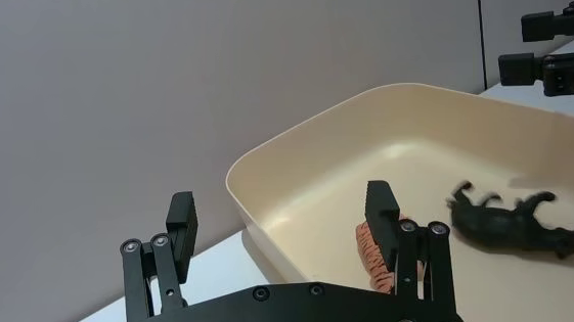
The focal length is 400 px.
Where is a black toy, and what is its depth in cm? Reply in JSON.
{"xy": [511, 227], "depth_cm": 29.9}
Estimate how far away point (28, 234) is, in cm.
32.1
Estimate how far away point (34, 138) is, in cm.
30.5
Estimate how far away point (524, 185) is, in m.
0.357
